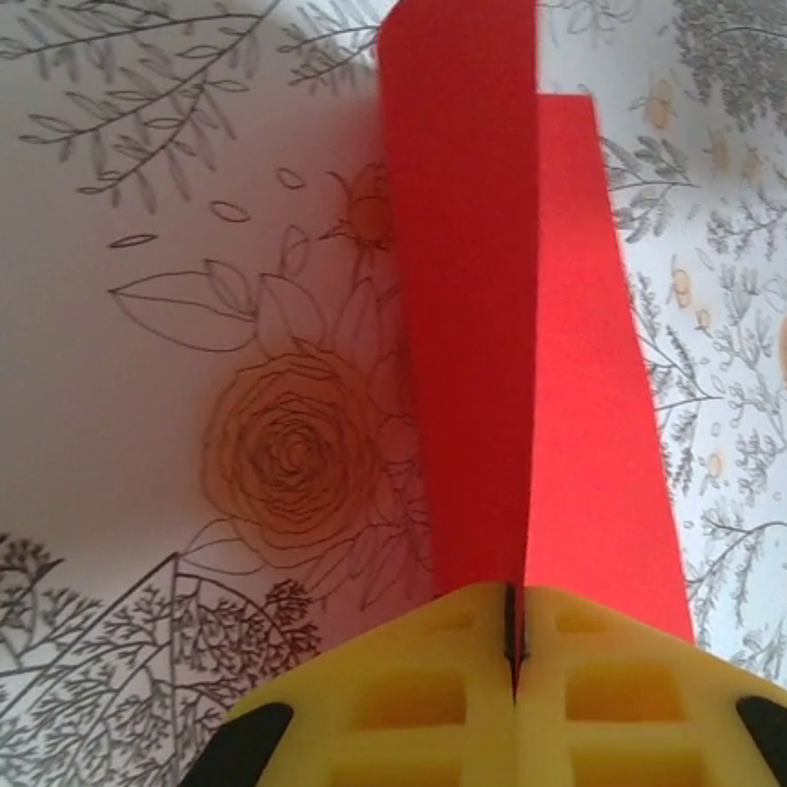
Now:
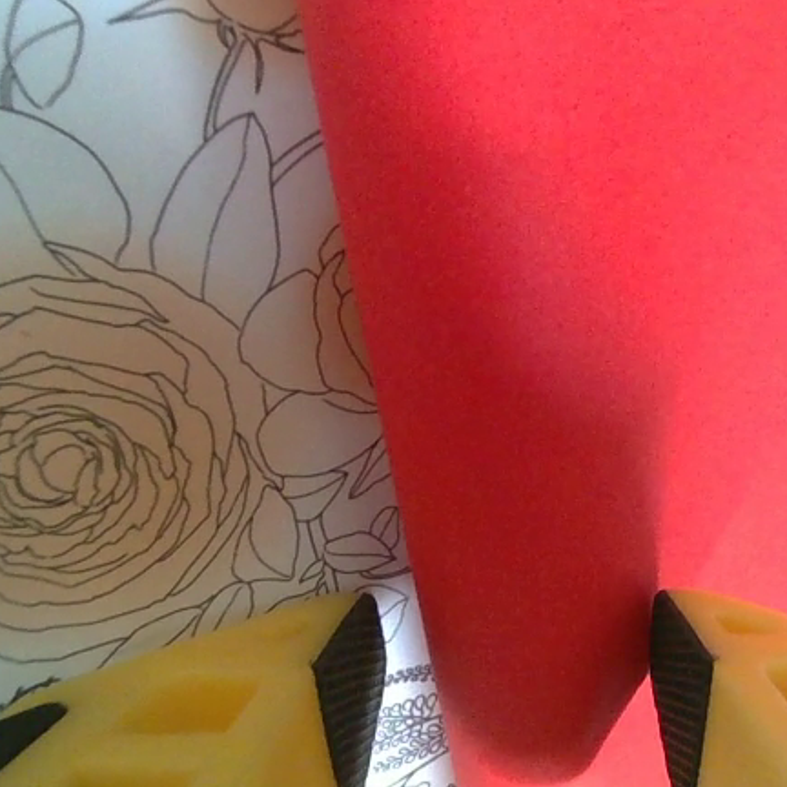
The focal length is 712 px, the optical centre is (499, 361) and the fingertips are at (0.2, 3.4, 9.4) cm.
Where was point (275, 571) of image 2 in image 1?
[385, 519]
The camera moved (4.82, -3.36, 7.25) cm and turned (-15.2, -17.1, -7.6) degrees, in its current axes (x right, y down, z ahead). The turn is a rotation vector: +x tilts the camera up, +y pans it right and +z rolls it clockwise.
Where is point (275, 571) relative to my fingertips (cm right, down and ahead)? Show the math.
Same point in image 1: (385, 519)
Lens distortion: small
With the camera's turn undone = (385, 519) rotated by (15.2, 17.1, 7.6) degrees = (593, 325)
Shift in x = 593 − 275 = 318 px
Pixels from centre = 593 − 499 = 94 px
Depth = (focal length × move right − pixels from centre × move ahead) / shift = (712 × 4.82 − 94 × 7.25) / 318 = (3431.84 − 681.5) / 318 = 2750.34 / 318 = 8.6 cm
Right of the camera = (x − centre x) × depth / focal length = (275 − 499) × 8.6 / 712 = -2.7 cm
Down from the camera = (y − centre y) × depth / focal length = (571 − 361) × 8.6 / 712 = 2.5 cm
Offset = (right, down, depth) − fingertips = (-2.7, 2.5, 8.6) − (0.2, 3.4, 9.4) = (-2.9, -0.9, -0.8) cm
Would closing now pinch that exact spot? maybe
